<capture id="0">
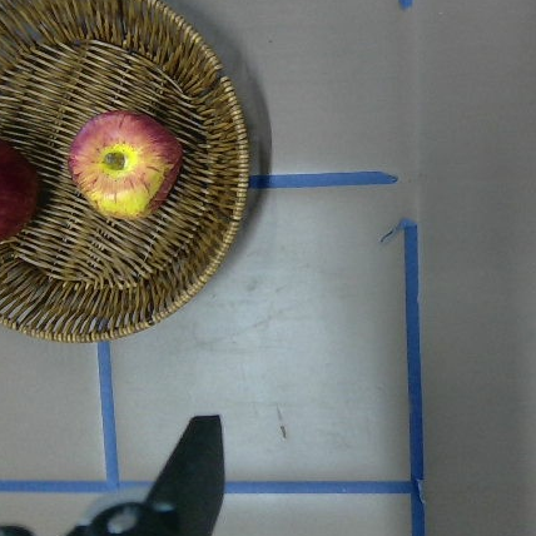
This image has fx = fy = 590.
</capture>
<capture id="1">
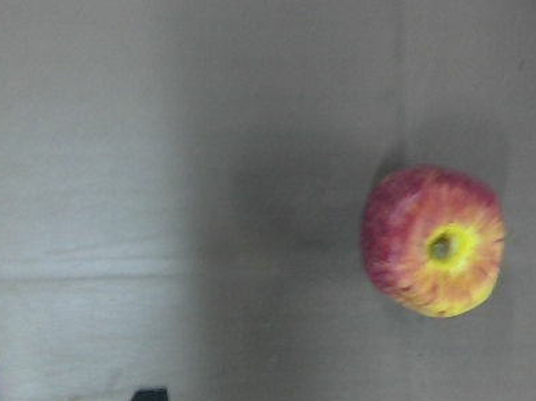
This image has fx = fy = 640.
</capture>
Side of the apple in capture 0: left.
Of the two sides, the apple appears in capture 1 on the right.
